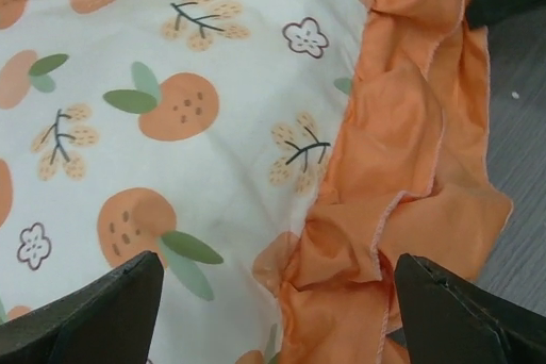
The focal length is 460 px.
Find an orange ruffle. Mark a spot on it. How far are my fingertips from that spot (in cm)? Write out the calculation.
Where the fingertips would meet: at (284, 262), depth ≈ 14.9 cm
Orange ruffle: at (409, 199), depth ≈ 21.6 cm
Forward = object depth − fingertip depth = 21.6 − 14.9 = 6.7 cm
Right of the fingertips ≈ 5.7 cm
Down from the fingertips ≈ -2.1 cm
Total distance = √(forward² + right² + down²) = √(6.7² + 5.7² + (-2.1)²) = 9.0 cm
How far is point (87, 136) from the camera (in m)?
0.20
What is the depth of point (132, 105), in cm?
20.5
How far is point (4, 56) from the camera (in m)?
0.25
